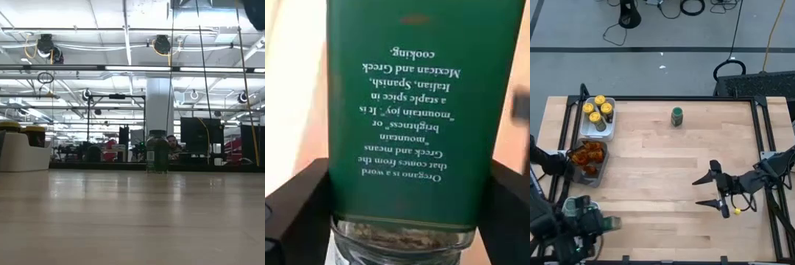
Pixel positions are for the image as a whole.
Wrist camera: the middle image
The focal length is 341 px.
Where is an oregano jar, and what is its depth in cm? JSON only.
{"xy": [425, 91], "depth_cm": 7.4}
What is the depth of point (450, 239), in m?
0.088
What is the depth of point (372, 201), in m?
0.086
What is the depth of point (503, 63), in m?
0.071
